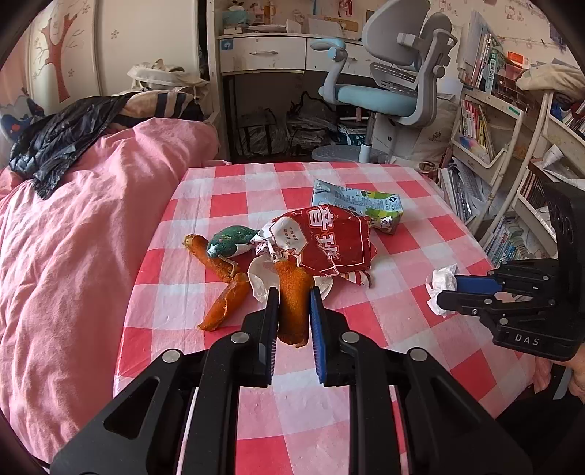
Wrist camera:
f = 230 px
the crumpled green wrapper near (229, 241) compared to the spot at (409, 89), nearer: The crumpled green wrapper near (229, 241)
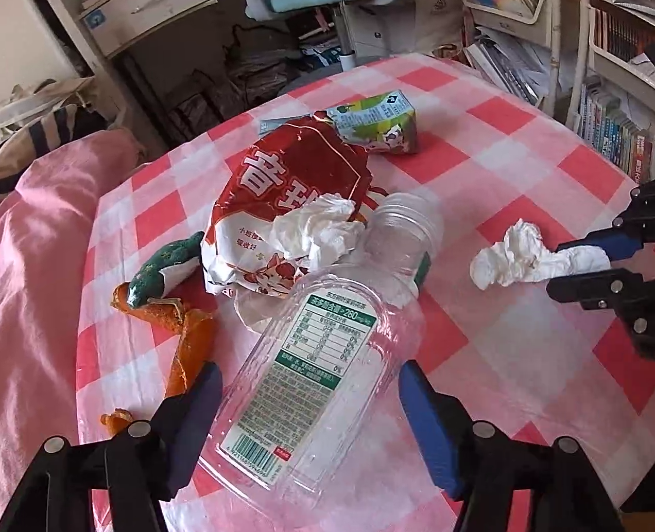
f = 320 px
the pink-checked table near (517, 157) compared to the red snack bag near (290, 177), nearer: The red snack bag
